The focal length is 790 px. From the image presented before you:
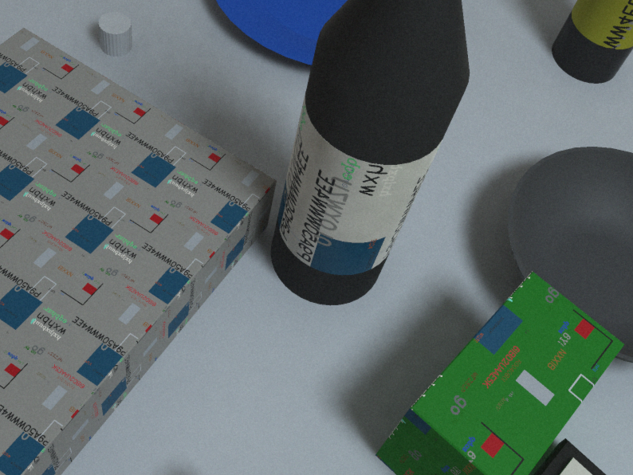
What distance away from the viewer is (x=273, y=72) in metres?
0.621

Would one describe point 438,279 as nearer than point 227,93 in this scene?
Yes

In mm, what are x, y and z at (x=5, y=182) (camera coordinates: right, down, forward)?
(-181, -32, 462)

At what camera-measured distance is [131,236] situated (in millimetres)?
457

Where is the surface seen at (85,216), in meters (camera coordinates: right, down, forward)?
(-0.134, -0.012, 0.459)

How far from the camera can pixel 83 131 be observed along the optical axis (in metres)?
0.492

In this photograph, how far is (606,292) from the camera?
1.820ft

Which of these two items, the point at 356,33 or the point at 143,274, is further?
the point at 143,274

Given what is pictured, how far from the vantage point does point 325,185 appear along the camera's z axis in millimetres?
418

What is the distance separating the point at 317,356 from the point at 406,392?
59mm

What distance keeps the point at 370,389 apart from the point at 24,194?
0.237 meters

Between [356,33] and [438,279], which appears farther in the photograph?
[438,279]

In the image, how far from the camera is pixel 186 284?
17.59 inches

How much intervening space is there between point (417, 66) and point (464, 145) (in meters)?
0.272

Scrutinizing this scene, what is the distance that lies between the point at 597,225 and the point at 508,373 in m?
0.211

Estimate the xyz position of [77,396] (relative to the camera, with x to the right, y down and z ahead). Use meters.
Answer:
(-0.121, 0.081, 0.402)

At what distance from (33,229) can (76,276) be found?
4.0 cm

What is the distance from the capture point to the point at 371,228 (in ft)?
1.451

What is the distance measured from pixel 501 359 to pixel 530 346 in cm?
2.0

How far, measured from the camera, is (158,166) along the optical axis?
487 millimetres

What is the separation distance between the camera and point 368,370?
496 mm

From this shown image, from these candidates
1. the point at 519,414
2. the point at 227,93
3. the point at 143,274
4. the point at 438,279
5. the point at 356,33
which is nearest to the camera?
the point at 356,33

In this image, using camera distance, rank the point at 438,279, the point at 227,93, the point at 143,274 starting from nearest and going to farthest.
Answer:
the point at 143,274
the point at 438,279
the point at 227,93
